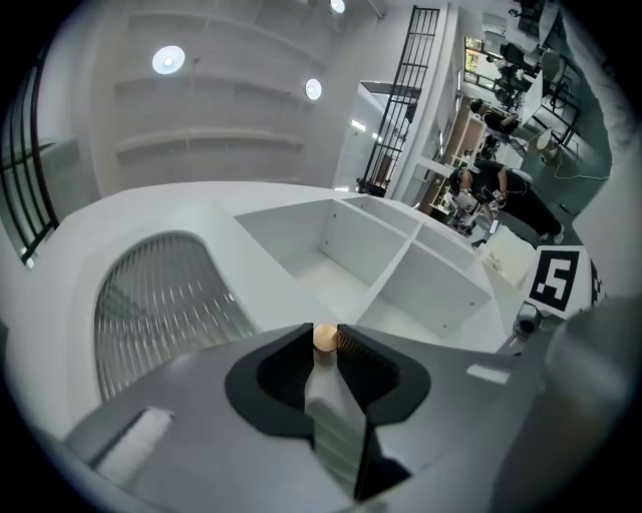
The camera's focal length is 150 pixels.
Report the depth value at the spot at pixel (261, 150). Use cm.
About 342.2 centimetres
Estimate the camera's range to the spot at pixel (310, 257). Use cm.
About 59.7 centimetres
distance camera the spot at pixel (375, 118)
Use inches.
About 174.5 inches
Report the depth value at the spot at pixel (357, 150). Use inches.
About 193.7 inches
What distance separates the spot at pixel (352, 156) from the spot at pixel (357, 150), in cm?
About 34.5 centimetres
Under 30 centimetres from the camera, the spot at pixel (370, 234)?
No
